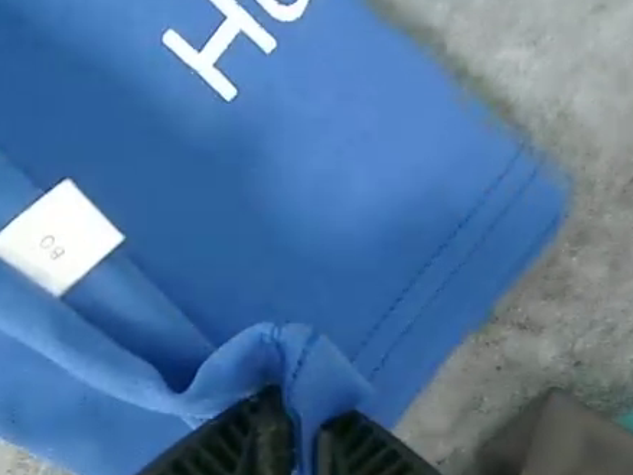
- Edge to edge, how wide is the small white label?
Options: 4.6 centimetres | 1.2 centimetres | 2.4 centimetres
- 2.4 centimetres
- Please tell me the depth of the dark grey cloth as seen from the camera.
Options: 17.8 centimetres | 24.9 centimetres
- 17.8 centimetres
